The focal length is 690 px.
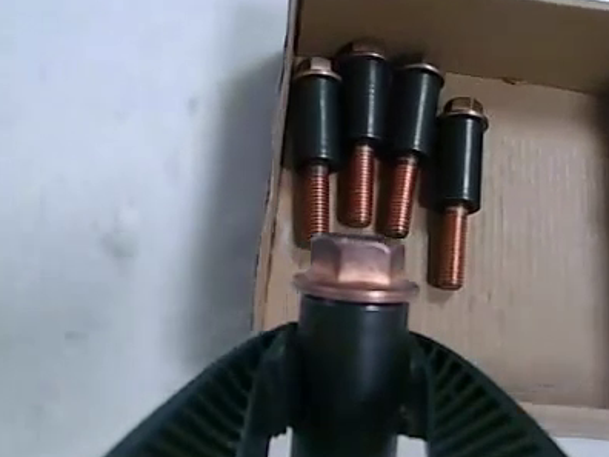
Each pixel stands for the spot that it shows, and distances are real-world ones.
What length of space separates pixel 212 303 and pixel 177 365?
2.4cm

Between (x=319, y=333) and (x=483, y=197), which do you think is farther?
(x=483, y=197)

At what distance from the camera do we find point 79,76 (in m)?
0.282

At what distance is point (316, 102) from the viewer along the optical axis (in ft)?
0.846

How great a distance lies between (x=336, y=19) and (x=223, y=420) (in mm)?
193

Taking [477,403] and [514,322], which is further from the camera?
[514,322]

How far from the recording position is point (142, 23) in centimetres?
29.1

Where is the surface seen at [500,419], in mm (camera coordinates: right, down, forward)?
(29, 29, 101)

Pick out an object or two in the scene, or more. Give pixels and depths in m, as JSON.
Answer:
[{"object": "black cylindrical sleeve", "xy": [349, 417], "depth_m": 0.118}, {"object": "copper hex-flanged bolt", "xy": [356, 274], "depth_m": 0.118}]

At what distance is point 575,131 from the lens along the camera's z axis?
0.281 meters

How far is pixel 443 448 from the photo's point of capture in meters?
0.096

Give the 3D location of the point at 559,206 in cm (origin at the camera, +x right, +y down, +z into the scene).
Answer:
(10.1, -0.9, 26.9)

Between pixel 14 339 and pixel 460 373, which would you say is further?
pixel 14 339

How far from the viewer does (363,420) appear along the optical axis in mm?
118

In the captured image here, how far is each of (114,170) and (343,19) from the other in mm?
103

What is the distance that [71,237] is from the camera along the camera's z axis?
0.258 metres

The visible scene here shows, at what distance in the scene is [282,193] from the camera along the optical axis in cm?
26.3

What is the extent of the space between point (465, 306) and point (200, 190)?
0.355ft
